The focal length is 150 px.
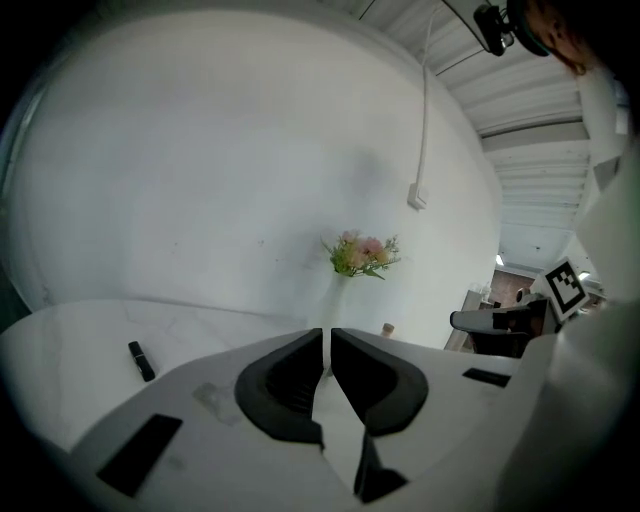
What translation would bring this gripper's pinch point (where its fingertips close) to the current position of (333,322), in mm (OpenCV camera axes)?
(20, 115, 250)

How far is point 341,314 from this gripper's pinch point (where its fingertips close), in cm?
28.6

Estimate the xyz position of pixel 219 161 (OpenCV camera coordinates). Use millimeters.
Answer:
(-277, -254, 322)

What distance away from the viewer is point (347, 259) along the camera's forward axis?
1.082 feet

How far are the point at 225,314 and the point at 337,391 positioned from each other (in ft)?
1.09

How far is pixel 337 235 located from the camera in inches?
18.62

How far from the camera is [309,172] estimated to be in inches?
16.20

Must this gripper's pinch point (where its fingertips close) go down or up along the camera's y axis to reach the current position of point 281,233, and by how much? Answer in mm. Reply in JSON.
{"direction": "up", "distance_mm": 116}

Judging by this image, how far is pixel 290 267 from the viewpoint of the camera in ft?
1.44

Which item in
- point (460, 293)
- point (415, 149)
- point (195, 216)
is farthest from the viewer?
point (460, 293)

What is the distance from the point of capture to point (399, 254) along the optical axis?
580 millimetres

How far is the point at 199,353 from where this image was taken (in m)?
0.21

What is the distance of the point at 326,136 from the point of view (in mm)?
407

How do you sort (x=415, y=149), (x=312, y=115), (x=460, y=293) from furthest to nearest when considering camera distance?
(x=460, y=293)
(x=415, y=149)
(x=312, y=115)

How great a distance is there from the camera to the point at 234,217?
1.192 ft

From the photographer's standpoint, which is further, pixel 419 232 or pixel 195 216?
pixel 419 232

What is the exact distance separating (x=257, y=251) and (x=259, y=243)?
0.075 feet

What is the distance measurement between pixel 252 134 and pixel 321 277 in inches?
18.74

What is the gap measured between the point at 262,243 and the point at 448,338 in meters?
1.48

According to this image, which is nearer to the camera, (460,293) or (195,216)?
(195,216)

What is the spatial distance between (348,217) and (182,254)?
1.649ft

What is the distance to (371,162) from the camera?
474 mm

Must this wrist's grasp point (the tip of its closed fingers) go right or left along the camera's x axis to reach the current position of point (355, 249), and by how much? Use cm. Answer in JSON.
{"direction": "right", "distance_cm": 6.6}

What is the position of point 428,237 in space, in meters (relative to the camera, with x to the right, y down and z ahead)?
(0.506, -0.087, 0.635)

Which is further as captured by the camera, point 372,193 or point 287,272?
point 372,193

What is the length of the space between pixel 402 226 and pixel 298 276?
1.476 ft

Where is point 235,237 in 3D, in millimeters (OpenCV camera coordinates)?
(-233, -49, 372)
